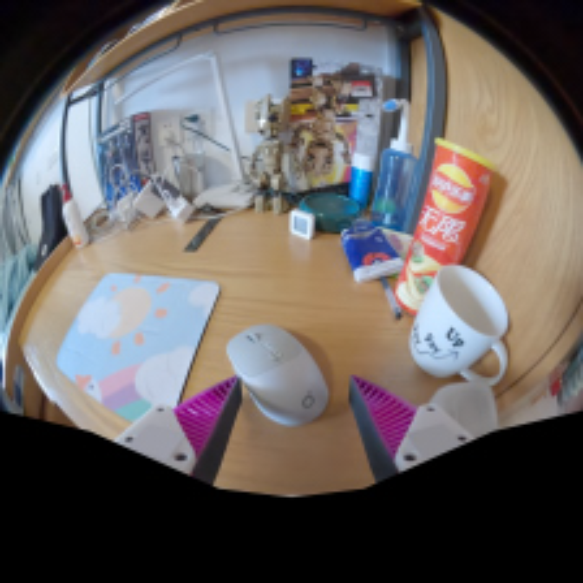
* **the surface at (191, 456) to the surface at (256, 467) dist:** 5 inches
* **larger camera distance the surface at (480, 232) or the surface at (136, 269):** the surface at (136, 269)
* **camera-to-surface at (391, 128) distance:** 14 inches
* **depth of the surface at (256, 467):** 6 inches
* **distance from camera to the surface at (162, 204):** 18 inches
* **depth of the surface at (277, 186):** 16 inches
